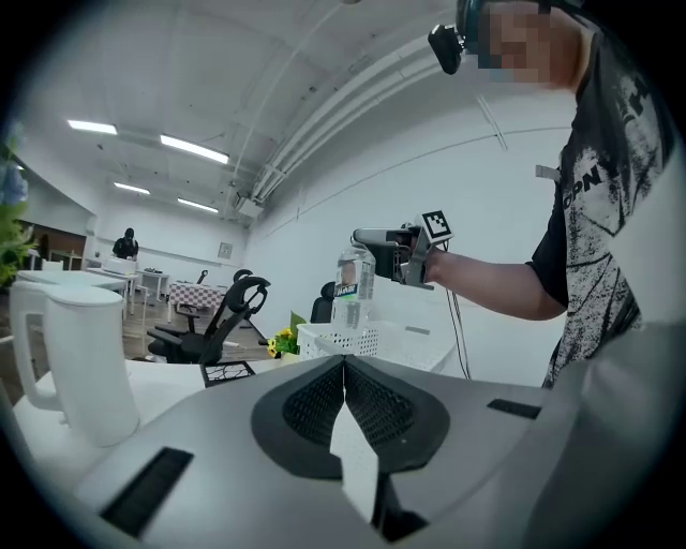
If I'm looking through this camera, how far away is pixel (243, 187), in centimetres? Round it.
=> The depth of pixel (243, 187) is 346 cm.
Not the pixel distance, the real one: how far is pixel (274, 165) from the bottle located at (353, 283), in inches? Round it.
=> As the crow flies, pixel (274, 165) to the bottle located at (353, 283) is 104 in.
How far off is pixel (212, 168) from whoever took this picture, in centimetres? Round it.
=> The camera is separated from pixel (212, 168) by 287 cm.
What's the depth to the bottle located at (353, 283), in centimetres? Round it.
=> The bottle located at (353, 283) lies at roughly 28 cm from the camera.
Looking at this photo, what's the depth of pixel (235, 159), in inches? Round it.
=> The camera is separated from pixel (235, 159) by 108 in.
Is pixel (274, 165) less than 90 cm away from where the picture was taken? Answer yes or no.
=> No.
